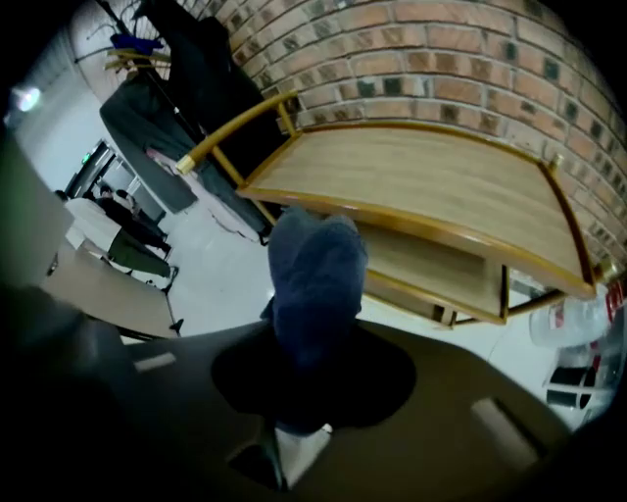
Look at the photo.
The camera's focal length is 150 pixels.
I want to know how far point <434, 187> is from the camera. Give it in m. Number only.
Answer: 0.153
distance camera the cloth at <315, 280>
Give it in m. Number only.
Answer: 0.072
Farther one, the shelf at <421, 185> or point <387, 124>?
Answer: point <387, 124>
